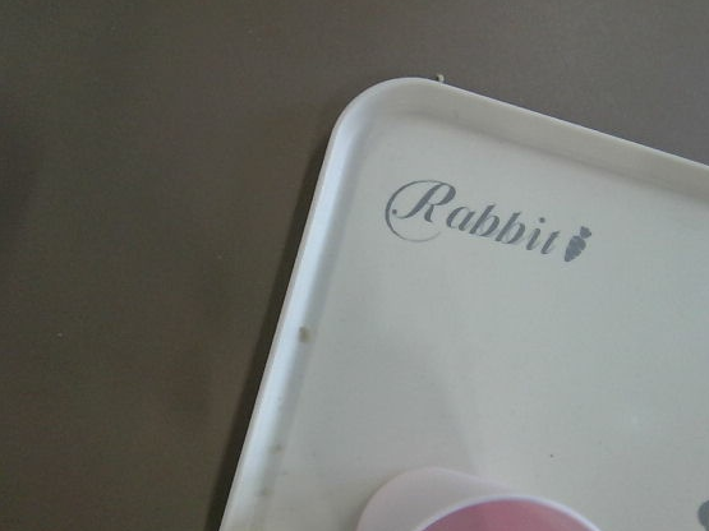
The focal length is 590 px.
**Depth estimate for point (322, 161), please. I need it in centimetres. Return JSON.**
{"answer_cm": 24.4}

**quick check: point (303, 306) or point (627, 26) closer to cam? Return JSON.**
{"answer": "point (303, 306)"}

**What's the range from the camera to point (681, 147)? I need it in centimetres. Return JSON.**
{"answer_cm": 26.4}

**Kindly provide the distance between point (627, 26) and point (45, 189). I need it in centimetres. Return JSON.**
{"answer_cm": 25.7}

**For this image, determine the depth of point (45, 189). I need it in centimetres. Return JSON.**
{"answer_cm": 23.0}

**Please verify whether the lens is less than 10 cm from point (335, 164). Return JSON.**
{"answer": false}

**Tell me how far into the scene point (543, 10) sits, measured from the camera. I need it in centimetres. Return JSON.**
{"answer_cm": 26.4}

